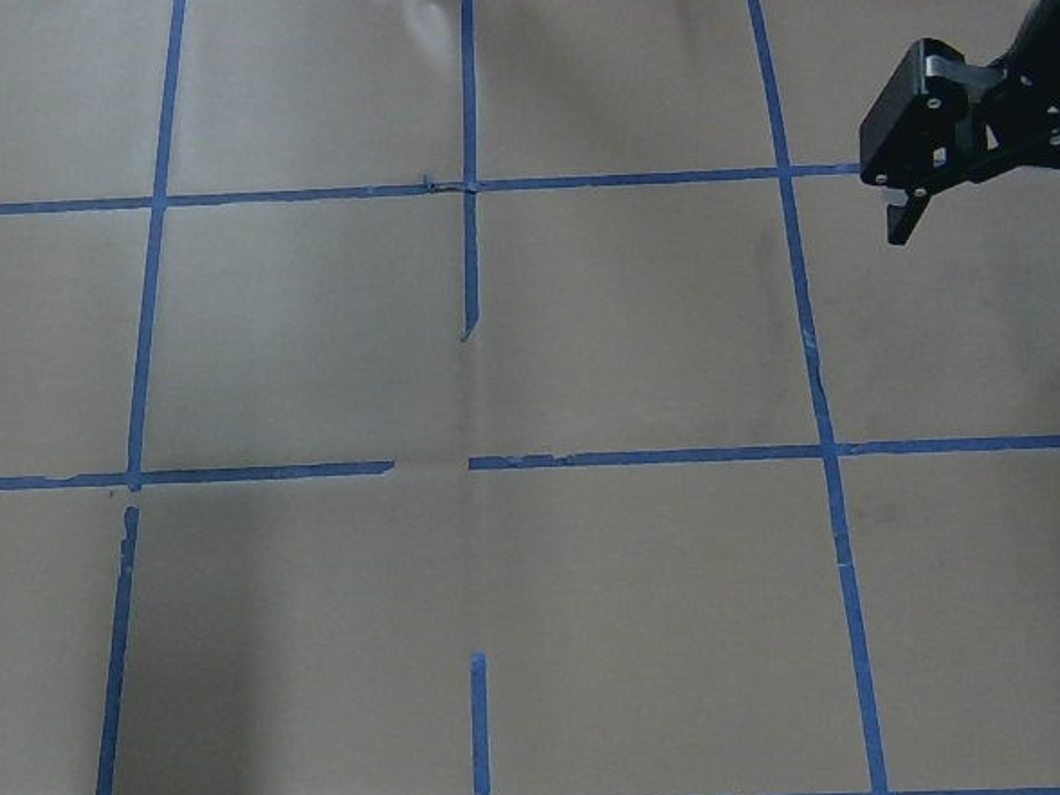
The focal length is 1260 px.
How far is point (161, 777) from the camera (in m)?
0.81
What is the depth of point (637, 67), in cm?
102.6
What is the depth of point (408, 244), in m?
0.96
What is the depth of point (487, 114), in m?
1.01
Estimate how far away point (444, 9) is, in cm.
105.0
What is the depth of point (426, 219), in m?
0.97
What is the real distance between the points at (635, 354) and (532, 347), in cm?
7.4
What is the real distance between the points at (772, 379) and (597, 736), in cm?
29.0
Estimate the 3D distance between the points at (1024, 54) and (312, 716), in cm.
55.8
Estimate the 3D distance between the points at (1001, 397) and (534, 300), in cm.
33.6
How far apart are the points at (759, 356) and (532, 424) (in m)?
0.17
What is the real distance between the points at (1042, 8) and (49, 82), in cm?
82.9
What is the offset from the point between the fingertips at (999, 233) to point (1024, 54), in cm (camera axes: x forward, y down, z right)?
-11.0, -4.3, -3.9
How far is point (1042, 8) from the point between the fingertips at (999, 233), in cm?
14.2
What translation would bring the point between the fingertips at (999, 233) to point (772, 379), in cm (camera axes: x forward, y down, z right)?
33.4, 3.8, -1.6
